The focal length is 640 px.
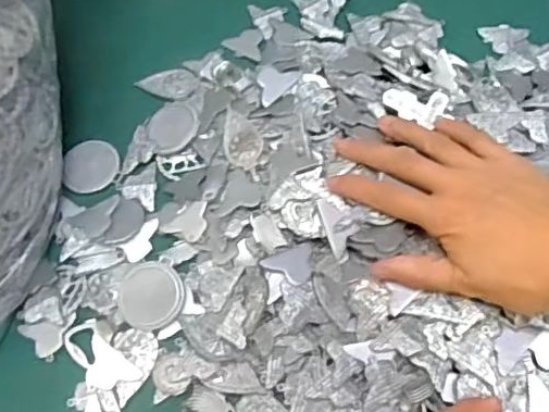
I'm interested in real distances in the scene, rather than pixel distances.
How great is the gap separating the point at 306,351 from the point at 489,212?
130 mm

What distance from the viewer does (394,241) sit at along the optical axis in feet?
1.213

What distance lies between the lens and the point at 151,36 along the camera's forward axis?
47.5 centimetres

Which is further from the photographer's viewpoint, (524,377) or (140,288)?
(140,288)

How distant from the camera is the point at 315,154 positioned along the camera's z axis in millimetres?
409

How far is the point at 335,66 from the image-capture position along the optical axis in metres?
0.439

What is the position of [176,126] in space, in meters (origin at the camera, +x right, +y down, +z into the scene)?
(-0.067, -0.054, 0.439)

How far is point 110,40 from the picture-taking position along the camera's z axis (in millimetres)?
470

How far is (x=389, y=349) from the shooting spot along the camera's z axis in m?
0.358

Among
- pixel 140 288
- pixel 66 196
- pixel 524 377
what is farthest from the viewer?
pixel 66 196

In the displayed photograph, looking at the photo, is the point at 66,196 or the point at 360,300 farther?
the point at 66,196

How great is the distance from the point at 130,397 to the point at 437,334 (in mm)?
181

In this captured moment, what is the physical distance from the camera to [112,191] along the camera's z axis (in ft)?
1.420

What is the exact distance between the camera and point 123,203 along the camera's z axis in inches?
16.76

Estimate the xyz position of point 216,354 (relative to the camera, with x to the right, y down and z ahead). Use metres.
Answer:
(-0.033, 0.086, 0.372)

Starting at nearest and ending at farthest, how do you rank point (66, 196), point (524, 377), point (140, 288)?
point (524, 377), point (140, 288), point (66, 196)

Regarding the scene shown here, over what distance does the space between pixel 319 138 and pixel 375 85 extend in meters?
0.057

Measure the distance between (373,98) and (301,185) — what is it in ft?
0.270

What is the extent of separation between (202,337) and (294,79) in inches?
7.32

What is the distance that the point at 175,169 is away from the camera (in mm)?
434

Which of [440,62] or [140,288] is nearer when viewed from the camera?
[140,288]

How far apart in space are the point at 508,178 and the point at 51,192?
0.897 ft

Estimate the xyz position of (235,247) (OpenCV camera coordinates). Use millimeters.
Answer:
(-24, 26, 401)
